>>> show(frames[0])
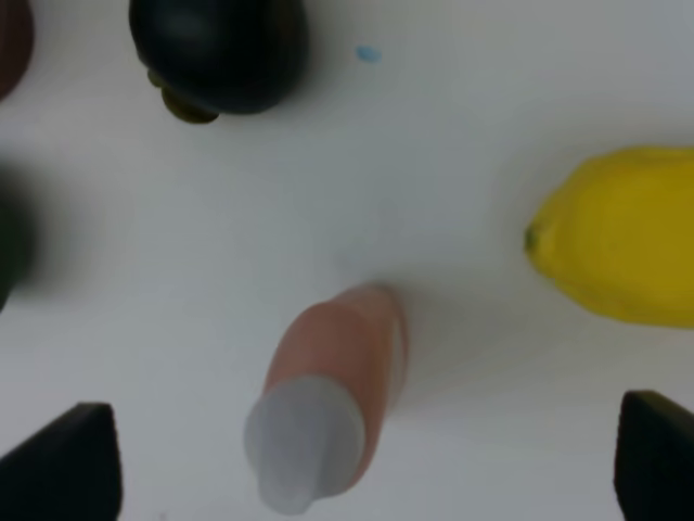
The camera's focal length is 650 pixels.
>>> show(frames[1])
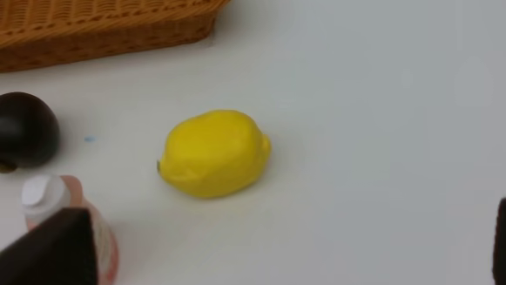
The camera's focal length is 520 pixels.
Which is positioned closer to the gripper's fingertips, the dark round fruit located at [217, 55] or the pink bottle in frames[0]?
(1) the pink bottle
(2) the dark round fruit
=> (1)
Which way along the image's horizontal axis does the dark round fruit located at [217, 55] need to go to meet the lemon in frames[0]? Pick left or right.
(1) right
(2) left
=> (1)
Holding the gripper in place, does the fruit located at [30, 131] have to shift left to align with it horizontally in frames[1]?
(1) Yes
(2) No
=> (2)
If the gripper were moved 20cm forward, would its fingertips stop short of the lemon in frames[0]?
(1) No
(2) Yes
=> (1)
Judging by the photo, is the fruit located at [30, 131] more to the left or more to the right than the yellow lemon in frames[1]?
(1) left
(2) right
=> (1)
